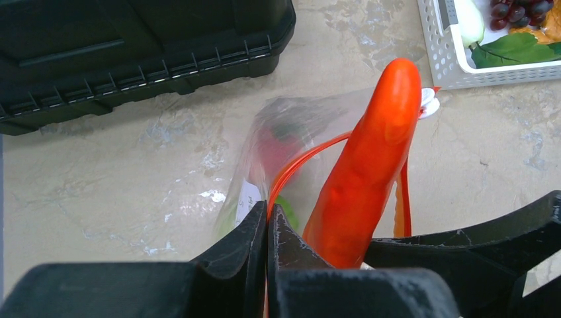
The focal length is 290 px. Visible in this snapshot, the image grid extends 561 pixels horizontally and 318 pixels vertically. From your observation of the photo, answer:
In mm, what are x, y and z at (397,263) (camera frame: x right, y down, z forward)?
(67, 61, 169)

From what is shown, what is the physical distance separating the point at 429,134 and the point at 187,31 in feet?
1.138

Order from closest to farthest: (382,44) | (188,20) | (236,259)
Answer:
1. (236,259)
2. (188,20)
3. (382,44)

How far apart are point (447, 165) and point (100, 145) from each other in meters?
0.494

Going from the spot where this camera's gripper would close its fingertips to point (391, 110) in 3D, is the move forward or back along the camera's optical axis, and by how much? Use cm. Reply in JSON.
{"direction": "back", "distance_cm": 2.8}

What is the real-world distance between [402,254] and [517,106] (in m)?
0.406

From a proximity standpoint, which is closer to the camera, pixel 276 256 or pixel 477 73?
pixel 276 256

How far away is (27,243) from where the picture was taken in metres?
0.376

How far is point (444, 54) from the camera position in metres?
0.375

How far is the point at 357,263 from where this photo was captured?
0.168 meters

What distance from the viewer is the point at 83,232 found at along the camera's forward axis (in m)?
0.381

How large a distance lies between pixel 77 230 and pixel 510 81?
2.097ft

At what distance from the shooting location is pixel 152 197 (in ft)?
1.278

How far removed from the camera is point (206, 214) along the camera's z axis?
38.9cm

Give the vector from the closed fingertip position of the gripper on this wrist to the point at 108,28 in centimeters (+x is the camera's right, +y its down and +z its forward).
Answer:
(-14.2, -13.6, 9.2)

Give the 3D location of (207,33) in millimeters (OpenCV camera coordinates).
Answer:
(-76, -125, 280)

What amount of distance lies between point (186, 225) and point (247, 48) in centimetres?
24.3

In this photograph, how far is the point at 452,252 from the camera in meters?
0.141

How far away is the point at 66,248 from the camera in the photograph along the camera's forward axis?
377mm

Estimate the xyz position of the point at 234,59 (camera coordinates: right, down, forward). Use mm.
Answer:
(-53, -108, 304)

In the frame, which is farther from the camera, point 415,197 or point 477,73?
point 415,197

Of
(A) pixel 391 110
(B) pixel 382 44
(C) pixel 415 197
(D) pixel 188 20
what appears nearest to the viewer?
(A) pixel 391 110

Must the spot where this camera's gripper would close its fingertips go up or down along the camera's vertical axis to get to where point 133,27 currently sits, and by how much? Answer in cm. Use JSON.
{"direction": "up", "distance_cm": 13.8}

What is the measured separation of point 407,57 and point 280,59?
7.52 inches

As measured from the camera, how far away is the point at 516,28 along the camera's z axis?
1.389ft

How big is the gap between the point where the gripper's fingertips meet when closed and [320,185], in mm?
256

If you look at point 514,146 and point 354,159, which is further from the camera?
point 514,146
